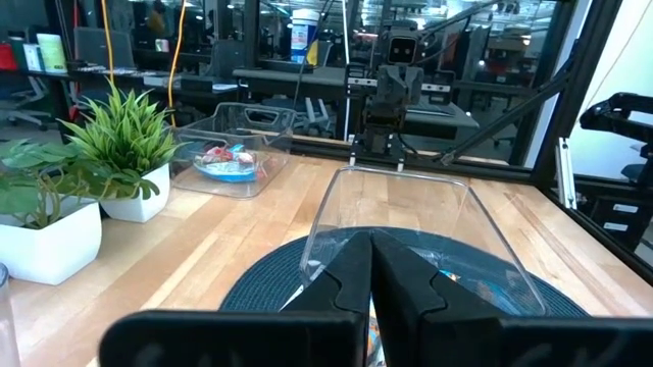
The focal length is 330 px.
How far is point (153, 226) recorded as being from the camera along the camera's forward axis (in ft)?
1.41

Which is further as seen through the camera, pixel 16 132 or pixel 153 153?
pixel 16 132

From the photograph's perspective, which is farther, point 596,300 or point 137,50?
point 137,50

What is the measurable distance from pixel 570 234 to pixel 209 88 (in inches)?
75.74

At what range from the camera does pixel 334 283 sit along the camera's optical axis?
0.07 metres

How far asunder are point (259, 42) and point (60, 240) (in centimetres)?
99.2

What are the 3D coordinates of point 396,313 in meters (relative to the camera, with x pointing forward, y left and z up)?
(0.073, -0.015, -0.028)

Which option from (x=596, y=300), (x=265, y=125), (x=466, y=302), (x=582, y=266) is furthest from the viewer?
(x=265, y=125)

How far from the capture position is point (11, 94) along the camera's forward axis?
3.62m

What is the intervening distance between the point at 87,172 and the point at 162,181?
0.314 feet

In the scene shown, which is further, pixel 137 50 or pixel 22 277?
pixel 137 50

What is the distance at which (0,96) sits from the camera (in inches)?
142.52

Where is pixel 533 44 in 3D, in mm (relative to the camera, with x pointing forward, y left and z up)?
(3135, -1956, 1367)

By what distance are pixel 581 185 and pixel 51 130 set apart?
15.219 ft

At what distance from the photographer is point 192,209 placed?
48.5 centimetres

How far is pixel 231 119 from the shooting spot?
2.379 feet

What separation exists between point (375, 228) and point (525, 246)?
0.23 m

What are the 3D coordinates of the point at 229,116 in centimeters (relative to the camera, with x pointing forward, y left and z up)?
(71.8, 21.9, 15.2)

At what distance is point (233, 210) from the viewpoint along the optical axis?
1.621 feet

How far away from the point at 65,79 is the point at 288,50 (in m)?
1.66

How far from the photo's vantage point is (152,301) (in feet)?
1.02

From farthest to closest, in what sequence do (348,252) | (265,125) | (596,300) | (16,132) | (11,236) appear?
(16,132), (265,125), (596,300), (11,236), (348,252)

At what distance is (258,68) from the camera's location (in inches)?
44.77
